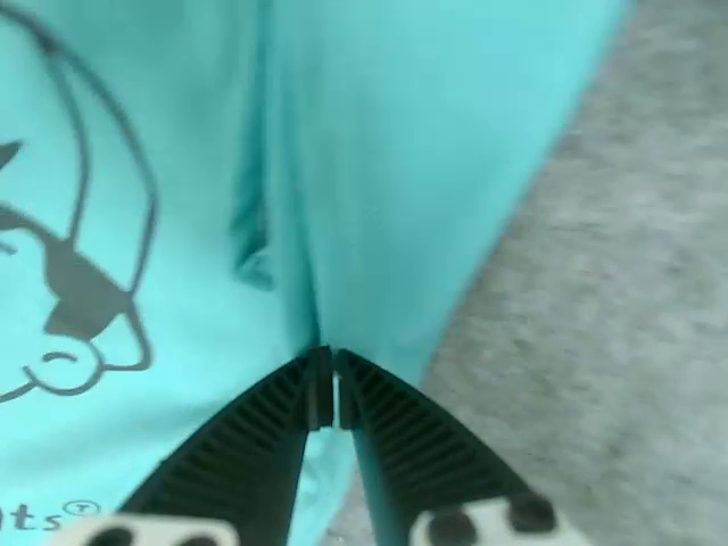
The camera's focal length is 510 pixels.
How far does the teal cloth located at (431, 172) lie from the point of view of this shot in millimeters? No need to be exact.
134 mm
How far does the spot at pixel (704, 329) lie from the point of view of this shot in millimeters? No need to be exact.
153 mm
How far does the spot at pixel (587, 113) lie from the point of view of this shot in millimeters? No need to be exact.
135 mm
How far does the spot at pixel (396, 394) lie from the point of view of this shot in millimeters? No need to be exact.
112 mm
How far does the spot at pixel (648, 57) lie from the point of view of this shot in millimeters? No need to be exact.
129 mm
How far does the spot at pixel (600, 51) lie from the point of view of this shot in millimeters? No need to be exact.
129 mm
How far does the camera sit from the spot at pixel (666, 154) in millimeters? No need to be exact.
137 mm
